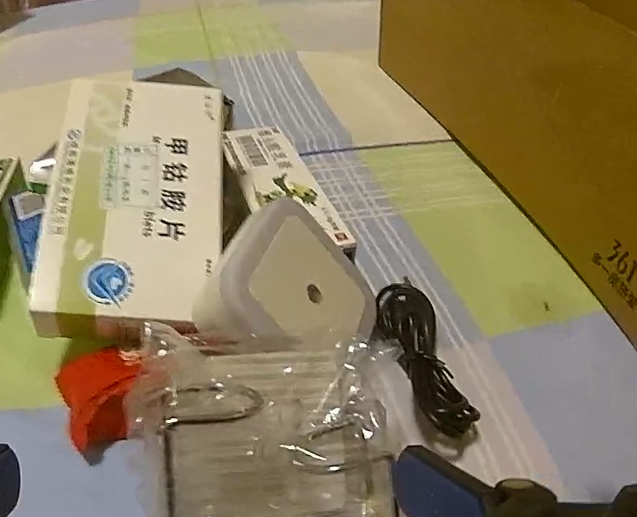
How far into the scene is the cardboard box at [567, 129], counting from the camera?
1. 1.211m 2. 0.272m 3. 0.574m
2. 0.272m
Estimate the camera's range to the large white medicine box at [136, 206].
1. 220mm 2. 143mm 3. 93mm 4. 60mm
1. 220mm
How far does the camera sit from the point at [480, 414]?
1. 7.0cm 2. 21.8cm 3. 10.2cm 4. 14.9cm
2. 21.8cm
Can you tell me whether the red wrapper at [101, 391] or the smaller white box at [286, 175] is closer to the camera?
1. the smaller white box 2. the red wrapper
2. the red wrapper
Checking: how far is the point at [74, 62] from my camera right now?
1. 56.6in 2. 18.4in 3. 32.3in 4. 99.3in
2. 18.4in
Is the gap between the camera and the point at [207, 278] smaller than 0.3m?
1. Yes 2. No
1. Yes
